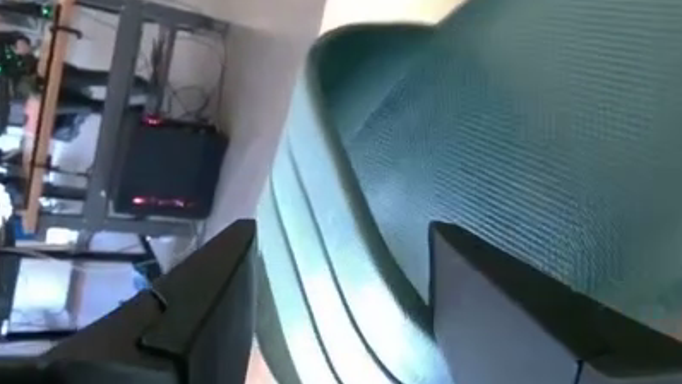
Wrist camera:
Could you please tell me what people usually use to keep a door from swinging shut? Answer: A doorstop
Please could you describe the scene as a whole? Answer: A dark two-fingered gripper is close to the rim of a large green container-like object with a finely textured inside and grooves along its outer edge. The background on the left is blurry and appears turned sideways, with a grey frame, some cables and a black box showing red lights. The right side of the view is mostly filled by the green object.
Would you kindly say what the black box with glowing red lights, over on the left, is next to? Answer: A grey metal frame
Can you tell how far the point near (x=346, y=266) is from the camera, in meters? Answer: 0.12 m
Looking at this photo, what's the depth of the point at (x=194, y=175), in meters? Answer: 2.83 m
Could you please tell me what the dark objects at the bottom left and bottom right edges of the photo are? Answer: The gripper's two fingers
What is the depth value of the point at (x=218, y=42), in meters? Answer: 2.95 m
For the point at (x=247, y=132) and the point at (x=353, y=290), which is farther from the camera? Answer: The point at (x=247, y=132)
